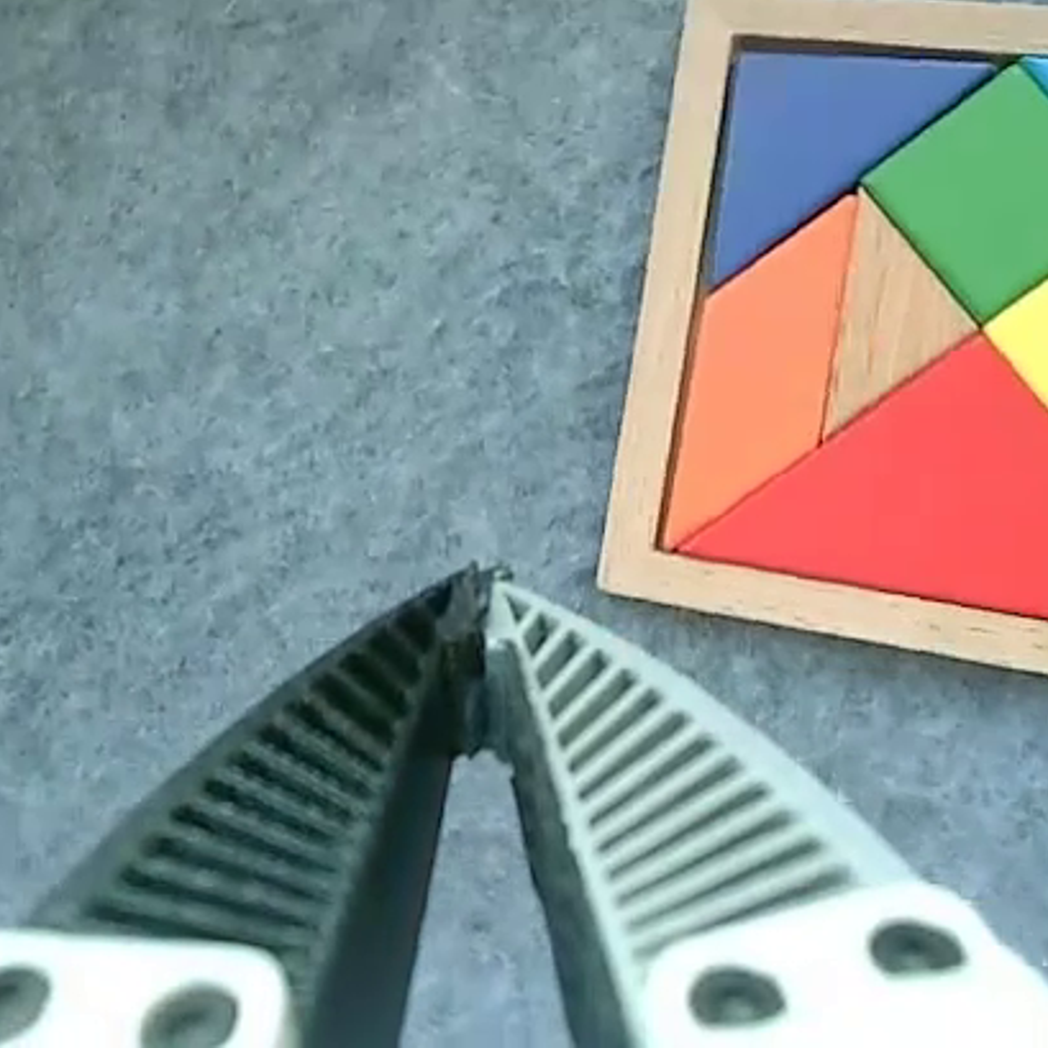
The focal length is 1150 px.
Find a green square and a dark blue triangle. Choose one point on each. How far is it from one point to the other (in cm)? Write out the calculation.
Green square: pixel (1005, 185), depth ≈ 21.1 cm
Dark blue triangle: pixel (821, 126), depth ≈ 22.0 cm
Offset across the image ≈ 3.4 cm
Depth offset = 22.0 - 21.1 = 0.9 cm
Distance = √(offset across the image² + depth offset²) = √(3.4² + 0.9²) = 3.5 cm
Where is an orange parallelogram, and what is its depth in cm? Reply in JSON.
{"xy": [762, 367], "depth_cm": 21.7}
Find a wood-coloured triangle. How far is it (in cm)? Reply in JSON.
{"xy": [890, 319], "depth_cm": 21.3}
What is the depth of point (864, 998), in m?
0.07
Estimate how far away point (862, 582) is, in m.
0.21
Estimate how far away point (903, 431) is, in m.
0.21
